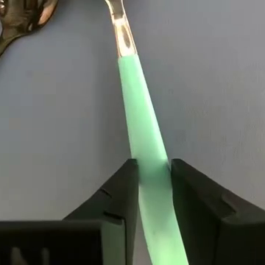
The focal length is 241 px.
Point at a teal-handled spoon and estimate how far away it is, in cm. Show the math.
Pixel: (140, 110)
Edge pixels: (128, 135), (159, 130)
Size in the image = √((159 − 128)² + (135 − 130)²) = 31 px
True size ≈ 1.4 cm
Depth = focal length × true size / size in the image = 241 × 1.4 / 31 = 10.9 cm
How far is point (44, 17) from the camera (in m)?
0.122
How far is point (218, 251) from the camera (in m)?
0.063
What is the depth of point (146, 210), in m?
0.107
